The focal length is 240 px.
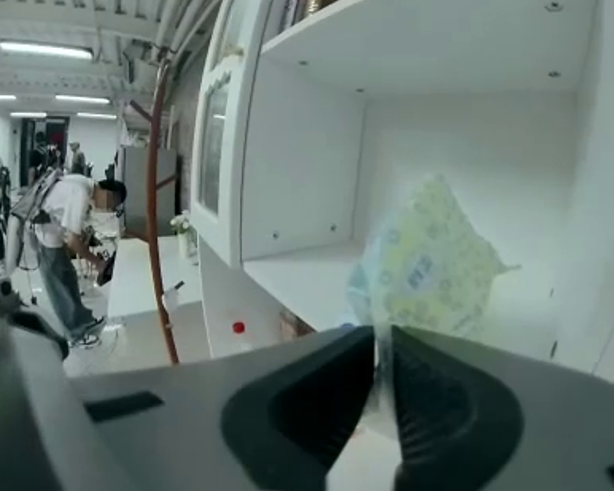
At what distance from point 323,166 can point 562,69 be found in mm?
386

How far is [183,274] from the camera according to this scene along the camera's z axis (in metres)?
1.52

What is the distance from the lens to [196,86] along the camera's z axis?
1.92 metres

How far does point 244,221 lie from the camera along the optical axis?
36.5 cm

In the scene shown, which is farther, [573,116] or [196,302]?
[196,302]

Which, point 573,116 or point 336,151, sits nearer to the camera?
point 573,116

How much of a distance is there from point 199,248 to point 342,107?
0.48m

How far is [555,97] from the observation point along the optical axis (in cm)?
16.4

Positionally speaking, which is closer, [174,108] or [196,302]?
[196,302]

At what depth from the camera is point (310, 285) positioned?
0.32m

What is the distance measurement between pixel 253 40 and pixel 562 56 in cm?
39.0

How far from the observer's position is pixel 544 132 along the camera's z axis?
190mm

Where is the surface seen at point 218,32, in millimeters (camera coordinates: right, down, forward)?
(-231, -458, 424)

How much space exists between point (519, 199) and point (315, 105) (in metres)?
0.35

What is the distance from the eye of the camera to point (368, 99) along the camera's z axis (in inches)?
16.16

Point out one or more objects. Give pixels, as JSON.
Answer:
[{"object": "pack", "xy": [425, 262]}]

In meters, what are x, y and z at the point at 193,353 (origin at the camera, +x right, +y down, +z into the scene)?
(-0.655, 0.609, 1.341)

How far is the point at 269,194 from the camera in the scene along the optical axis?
1.235 feet
